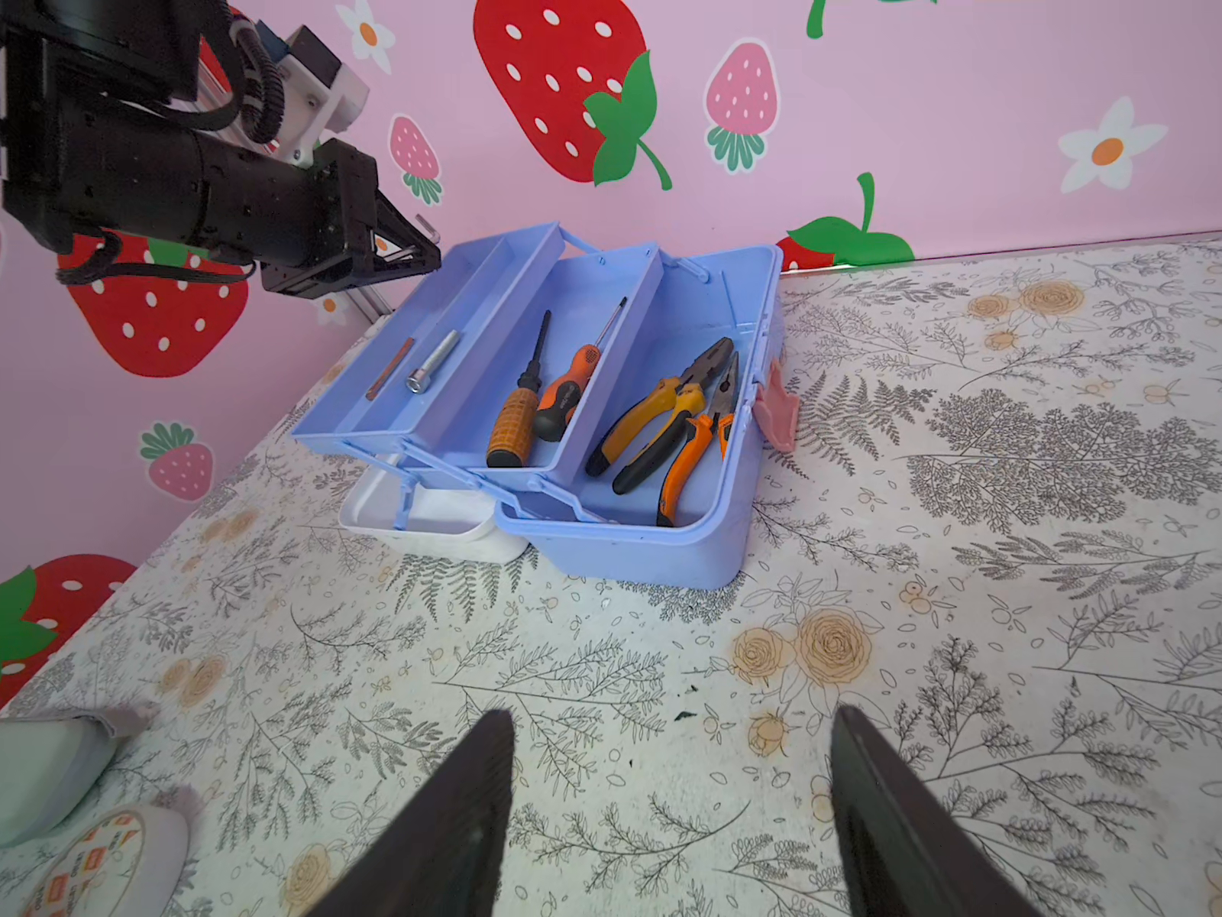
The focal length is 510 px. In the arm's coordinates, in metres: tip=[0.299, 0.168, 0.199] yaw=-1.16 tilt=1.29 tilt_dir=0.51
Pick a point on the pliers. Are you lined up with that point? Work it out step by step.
Pliers: pixel (707, 428)
Spot straight below the gripper: (800, 897)
Gap right in the image ≈ -0.018 m
Gap up in the image ≈ 0.254 m
Image right, in the arm's axes = (cos(yaw), sin(yaw)) = (cos(-1.16), sin(-1.16)) = (0.399, -0.917)
Image up, in the arm's axes = (-sin(yaw), cos(yaw)) = (0.917, 0.399)
Move = gap right × image right + gap up × image up = -0.018 × (0.399, -0.917) + 0.254 × (0.917, 0.399) = (0.226, 0.118) m
New position = tip + move = (0.299, 0.168) + (0.226, 0.118) = (0.525, 0.286) m
Length of the move = √(0.226² + 0.118²) = 0.255 m
Lined up (within 0.02 m)? 0.255 ≥ 0.02, so no
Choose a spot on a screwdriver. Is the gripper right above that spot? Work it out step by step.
Screwdriver: pixel (565, 393)
Spot straight below the gripper: (800, 897)
Gap right in the image ≈ -0.095 m
Gap up in the image ≈ 0.231 m
Image right, in the arm's axes = (cos(yaw), sin(yaw)) = (cos(-1.16), sin(-1.16)) = (0.399, -0.917)
Image up, in the arm's axes = (-sin(yaw), cos(yaw)) = (0.917, 0.399)
Move = gap right × image right + gap up × image up = -0.095 × (0.399, -0.917) + 0.231 × (0.917, 0.399) = (0.174, 0.179) m
New position = tip + move = (0.299, 0.168) + (0.174, 0.179) = (0.473, 0.347) m
Length of the move = √(0.174² + 0.179²) = 0.250 m
Lined up (within 0.02 m)? 0.250 ≥ 0.02, so no
